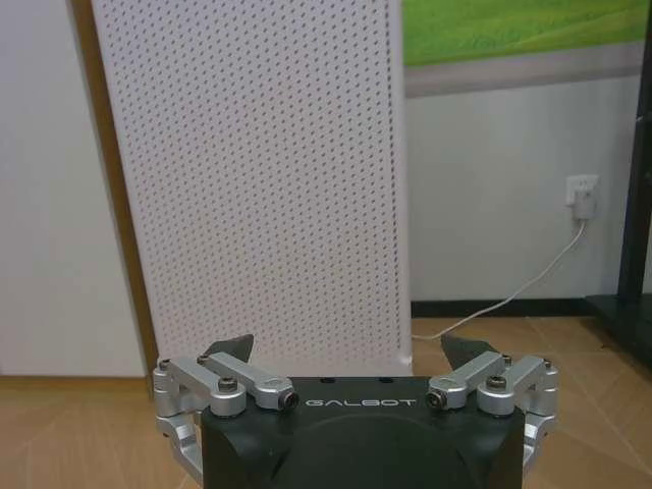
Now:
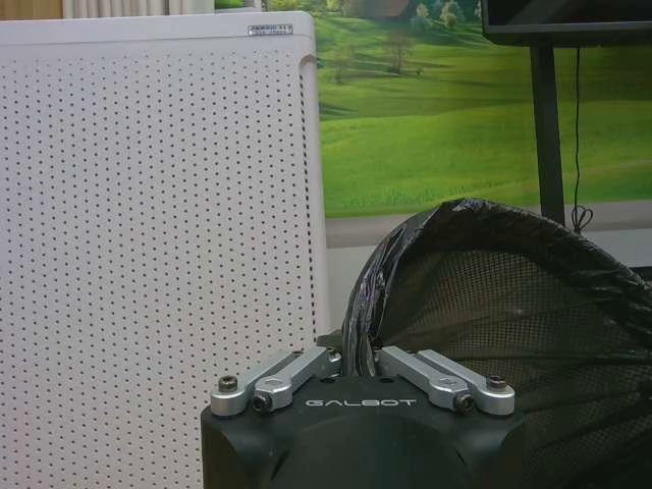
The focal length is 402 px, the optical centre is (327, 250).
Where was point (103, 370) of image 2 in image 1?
[219, 189]
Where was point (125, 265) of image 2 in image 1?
[229, 99]
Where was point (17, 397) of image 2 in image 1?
[160, 211]
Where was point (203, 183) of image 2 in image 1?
[290, 16]
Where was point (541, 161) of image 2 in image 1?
out of view
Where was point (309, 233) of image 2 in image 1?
[389, 61]
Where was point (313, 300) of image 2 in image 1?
[392, 125]
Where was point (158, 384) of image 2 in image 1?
[263, 200]
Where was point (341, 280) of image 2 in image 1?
[416, 131]
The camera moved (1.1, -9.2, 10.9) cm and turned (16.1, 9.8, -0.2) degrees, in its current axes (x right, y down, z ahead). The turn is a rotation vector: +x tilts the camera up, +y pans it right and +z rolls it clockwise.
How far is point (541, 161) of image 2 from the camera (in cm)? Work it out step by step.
In image 1: out of view, so can't triangulate
Depth by eye ~ 104.4 cm
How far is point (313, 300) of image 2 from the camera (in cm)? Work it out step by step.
In image 1: (392, 125)
Lens distortion: small
With the camera's turn undone = (392, 125) rotated by (-16.1, -9.8, 0.2) degrees = (321, 243)
Disparity in y = 243 - 300 = -57 px
Pixels from centre = 243 - 250 = -7 px
Depth = (focal length * move down - pixels from centre * move ahead) / disparity = (402 * (-9.2) - (-7) * 10.9) / (-57) = (-3698.4 - (-76.3)) / (-57) = -3622.1 / (-57) = 63.5 cm
